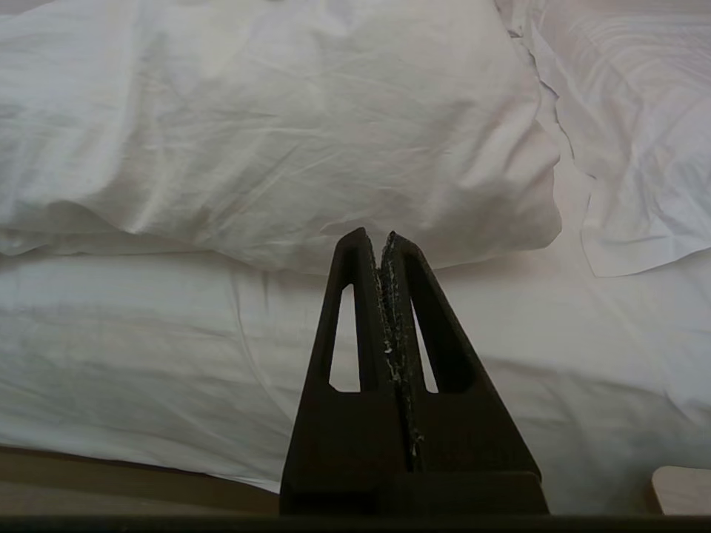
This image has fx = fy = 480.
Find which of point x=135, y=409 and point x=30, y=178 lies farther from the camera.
Point x=135, y=409.
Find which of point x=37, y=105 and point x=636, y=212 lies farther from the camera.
Point x=636, y=212.
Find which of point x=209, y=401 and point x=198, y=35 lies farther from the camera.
Point x=209, y=401.
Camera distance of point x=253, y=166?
31.2 centimeters.
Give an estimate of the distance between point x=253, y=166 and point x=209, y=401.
24.9 centimeters.
